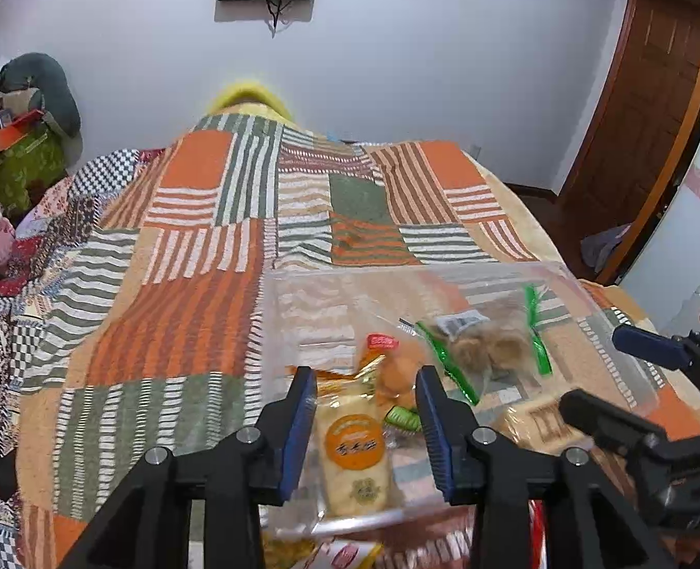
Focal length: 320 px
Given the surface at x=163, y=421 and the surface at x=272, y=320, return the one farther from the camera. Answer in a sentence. My answer is the surface at x=272, y=320.
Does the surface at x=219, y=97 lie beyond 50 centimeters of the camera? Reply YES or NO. YES
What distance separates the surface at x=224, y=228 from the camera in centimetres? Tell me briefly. Estimated at 43.9 centimeters.
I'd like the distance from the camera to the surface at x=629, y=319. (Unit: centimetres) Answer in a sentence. I'd estimate 27.8 centimeters.
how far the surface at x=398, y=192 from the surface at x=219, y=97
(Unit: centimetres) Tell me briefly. 111.2 centimeters or so.
